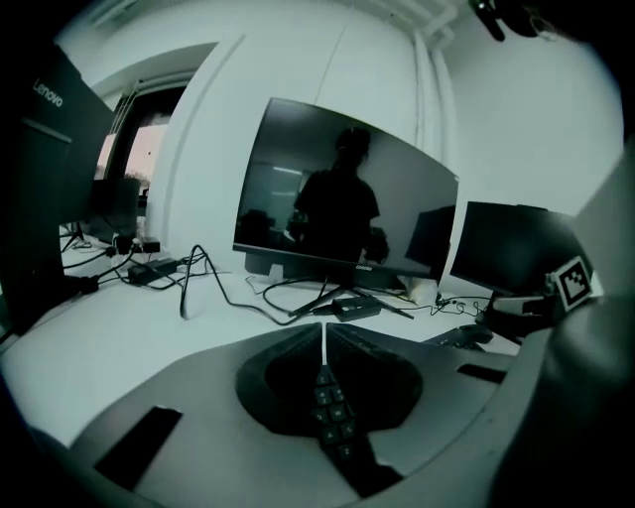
Would the point at [437, 318] be farther from the viewpoint than the point at [186, 229]? Answer yes or no.
Answer:
no
Would the point at [309, 291] be farther from the viewpoint than the point at [362, 313]? Answer yes or no.
Answer:
yes
Would the point at [201, 173] be farther from the viewpoint than the point at [292, 209]? Answer yes or no.
Answer:
yes
Judge whether the point at [222, 134] lies more than 76 centimetres away from the camera. Answer yes or no.
Answer:
no
I want to know how far the point at [362, 313] is from the point at [222, 134]. Round it. Write numbers in words.
Answer:
seventy-four centimetres
Not the pixel distance, the real one: how far is the point at [437, 318] from the point at [186, 229]? Round it. Write numbers in words.
Answer:
ninety centimetres
Quick check: how far is the point at [309, 291] from the point at [201, 173]? Round it. Write numbers in words.
Answer:
fifty-six centimetres
